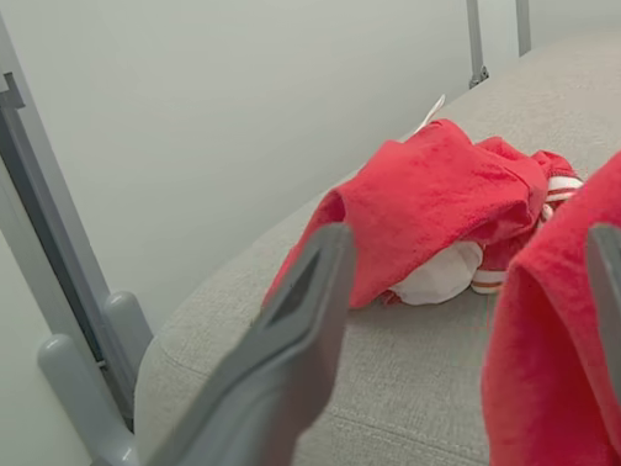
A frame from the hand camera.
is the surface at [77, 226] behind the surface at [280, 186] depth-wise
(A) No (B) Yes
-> A
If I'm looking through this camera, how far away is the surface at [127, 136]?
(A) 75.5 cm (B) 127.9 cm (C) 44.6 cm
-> A
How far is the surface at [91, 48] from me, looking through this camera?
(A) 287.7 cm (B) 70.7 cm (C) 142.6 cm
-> B
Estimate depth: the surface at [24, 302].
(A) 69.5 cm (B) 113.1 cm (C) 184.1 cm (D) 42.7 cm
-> A
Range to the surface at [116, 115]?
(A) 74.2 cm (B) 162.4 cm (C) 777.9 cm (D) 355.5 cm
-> A
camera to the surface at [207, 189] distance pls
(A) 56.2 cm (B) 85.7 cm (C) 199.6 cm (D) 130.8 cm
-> B
